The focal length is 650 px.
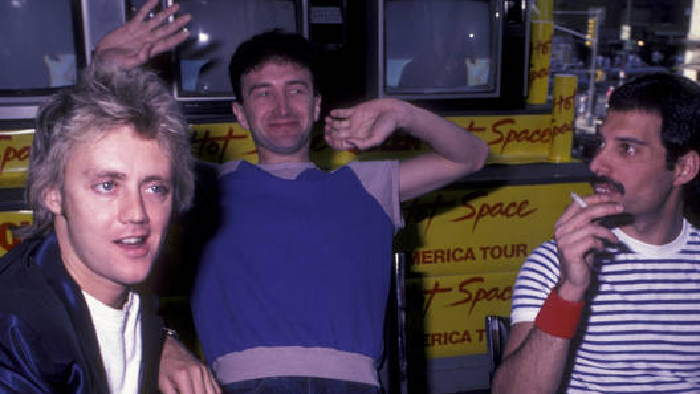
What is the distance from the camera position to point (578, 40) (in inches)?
634

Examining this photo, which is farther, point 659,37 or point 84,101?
point 659,37

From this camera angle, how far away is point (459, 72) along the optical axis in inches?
112

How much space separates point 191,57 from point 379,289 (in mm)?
1285

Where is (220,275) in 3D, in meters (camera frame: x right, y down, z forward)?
(-0.37, 0.23, 1.87)

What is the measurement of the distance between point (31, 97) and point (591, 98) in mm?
10539

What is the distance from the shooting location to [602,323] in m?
1.52

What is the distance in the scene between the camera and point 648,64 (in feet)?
47.0

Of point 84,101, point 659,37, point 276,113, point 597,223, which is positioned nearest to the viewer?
point 84,101

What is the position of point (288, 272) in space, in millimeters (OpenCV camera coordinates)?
(-176, 216, 1852)

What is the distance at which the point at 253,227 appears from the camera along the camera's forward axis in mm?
1906

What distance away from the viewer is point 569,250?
4.34 feet

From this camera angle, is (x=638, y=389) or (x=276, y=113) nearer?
(x=638, y=389)

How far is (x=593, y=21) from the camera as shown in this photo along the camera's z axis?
39.6ft

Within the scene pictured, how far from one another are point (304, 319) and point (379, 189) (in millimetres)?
472

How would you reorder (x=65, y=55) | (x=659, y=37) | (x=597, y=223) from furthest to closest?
(x=659, y=37) → (x=65, y=55) → (x=597, y=223)

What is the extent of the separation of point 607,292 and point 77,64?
2.09 metres

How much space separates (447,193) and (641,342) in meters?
1.30

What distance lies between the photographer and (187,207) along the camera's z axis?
1422 millimetres

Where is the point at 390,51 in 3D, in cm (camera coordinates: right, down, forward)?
(18, -63, 280)

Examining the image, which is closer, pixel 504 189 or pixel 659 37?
pixel 504 189

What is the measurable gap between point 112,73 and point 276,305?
83 centimetres

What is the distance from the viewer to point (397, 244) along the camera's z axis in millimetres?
2774
